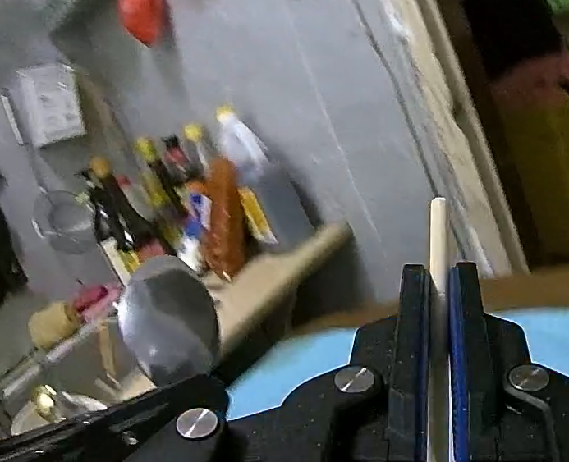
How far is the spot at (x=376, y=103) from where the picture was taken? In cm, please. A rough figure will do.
71

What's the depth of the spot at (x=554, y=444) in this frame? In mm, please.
62

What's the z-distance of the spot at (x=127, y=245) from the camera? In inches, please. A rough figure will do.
36

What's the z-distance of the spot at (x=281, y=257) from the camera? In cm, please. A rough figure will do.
83

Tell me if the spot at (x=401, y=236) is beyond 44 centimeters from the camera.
Yes.

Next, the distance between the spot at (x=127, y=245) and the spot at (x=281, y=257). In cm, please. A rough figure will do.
30

